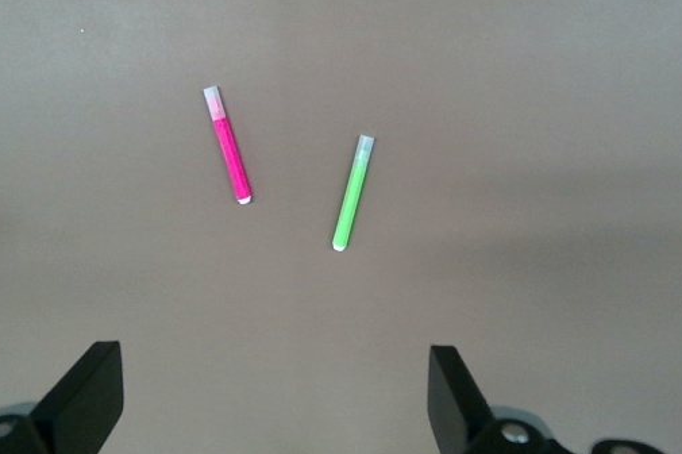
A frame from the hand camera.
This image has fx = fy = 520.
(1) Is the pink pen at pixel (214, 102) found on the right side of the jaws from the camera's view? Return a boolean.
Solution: False
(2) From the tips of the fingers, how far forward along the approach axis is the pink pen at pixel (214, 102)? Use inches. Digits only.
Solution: 16.3
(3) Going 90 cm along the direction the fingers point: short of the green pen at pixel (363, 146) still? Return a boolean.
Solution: False
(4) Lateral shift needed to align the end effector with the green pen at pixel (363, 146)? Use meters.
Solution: right by 0.067
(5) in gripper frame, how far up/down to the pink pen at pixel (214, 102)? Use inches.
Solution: up by 3.3
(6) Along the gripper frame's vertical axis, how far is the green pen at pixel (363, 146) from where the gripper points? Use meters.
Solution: up by 0.036
